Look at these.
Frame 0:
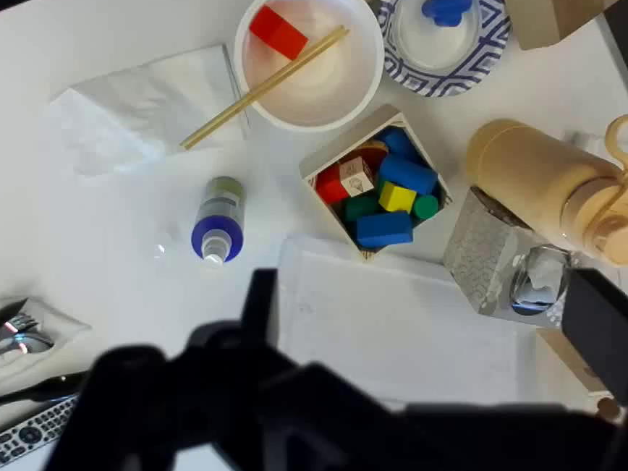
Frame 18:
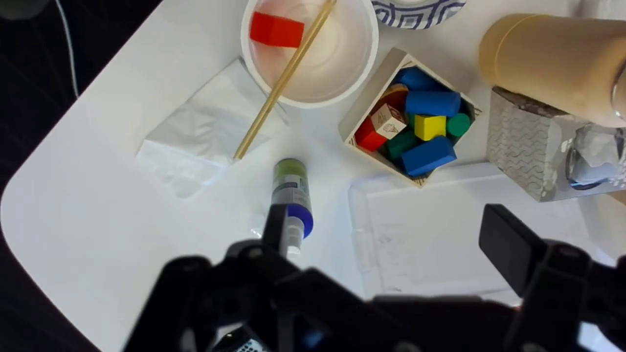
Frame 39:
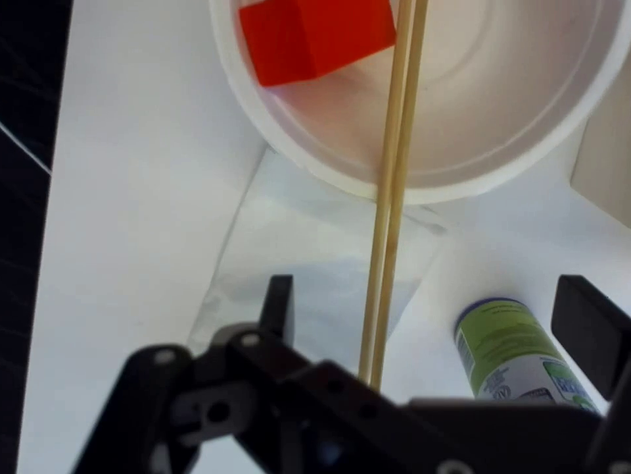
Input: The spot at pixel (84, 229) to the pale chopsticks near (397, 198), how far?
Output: Straight line: 17.7 cm.
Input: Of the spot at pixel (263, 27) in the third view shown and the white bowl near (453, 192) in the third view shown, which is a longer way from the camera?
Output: The white bowl near (453, 192) in the third view shown is the more distant one.
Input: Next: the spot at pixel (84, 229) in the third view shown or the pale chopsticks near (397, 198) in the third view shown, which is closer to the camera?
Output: That's the pale chopsticks near (397, 198) in the third view shown.
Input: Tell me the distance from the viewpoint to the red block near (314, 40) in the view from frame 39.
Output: It's 16.8 cm away.
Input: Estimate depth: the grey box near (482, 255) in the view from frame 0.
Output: Roughly 61.6 cm from the viewpoint.
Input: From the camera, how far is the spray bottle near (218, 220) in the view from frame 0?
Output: Depth: 51.5 cm.
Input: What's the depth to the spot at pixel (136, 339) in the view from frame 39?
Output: Roughly 29.8 cm.
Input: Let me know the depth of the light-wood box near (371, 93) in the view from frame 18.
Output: Approximately 45.5 cm.
